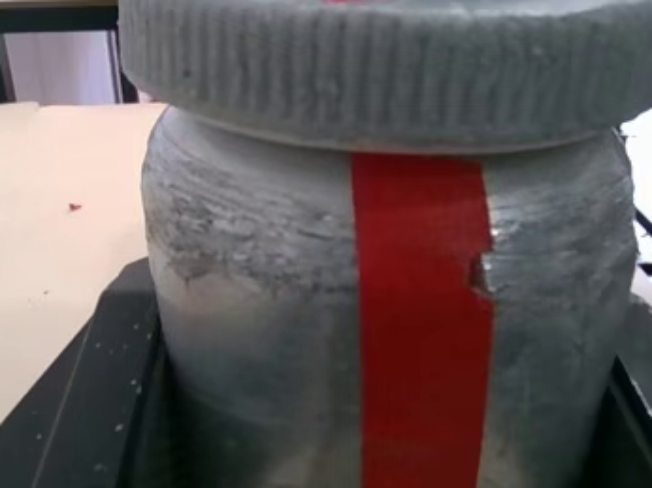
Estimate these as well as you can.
[INFO] viewer distance to pixel (272, 240) (centimetres): 5.8
[INFO] viewer distance to pixel (4, 434) (centimetres): 6.2
[INFO] viewer distance to pixel (236, 355) (centimetres): 6.2
[INFO] viewer distance to pixel (65, 219) (centimetres): 43.8
[INFO] viewer distance to pixel (558, 389) (centimetres): 6.3
[INFO] viewer distance to pixel (185, 326) (centimetres): 6.6
